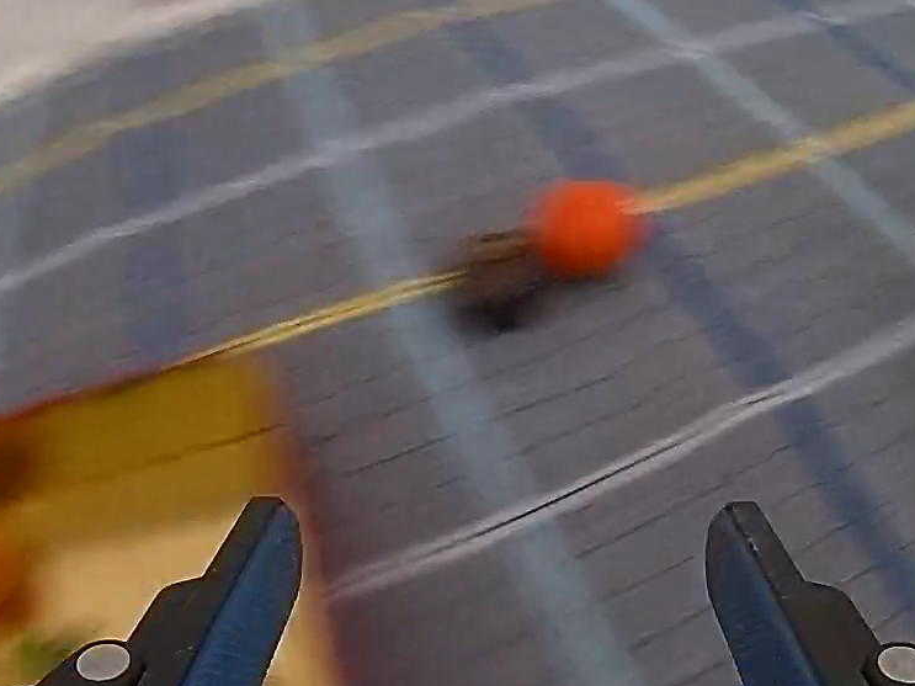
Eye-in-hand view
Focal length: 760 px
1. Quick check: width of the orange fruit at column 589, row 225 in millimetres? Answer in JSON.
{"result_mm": 44}
